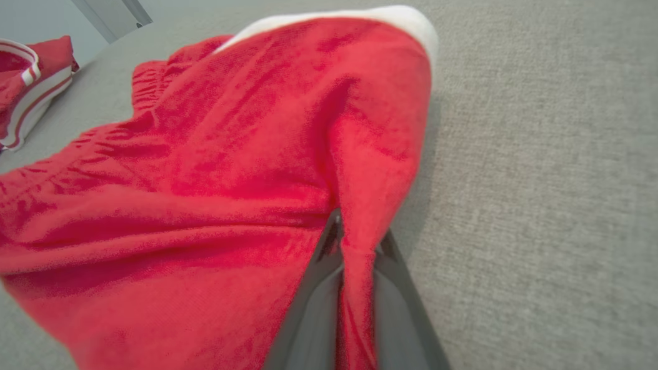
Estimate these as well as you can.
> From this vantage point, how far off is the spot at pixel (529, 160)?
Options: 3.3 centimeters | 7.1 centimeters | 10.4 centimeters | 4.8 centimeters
10.4 centimeters
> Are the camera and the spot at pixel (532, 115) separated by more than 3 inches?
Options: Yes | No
Yes
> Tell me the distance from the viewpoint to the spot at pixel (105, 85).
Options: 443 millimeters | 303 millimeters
303 millimeters
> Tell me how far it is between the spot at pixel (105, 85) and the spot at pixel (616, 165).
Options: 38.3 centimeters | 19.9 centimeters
38.3 centimeters
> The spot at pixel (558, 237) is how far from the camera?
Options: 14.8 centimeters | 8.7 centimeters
8.7 centimeters
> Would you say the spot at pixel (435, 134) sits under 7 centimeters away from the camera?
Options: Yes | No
No
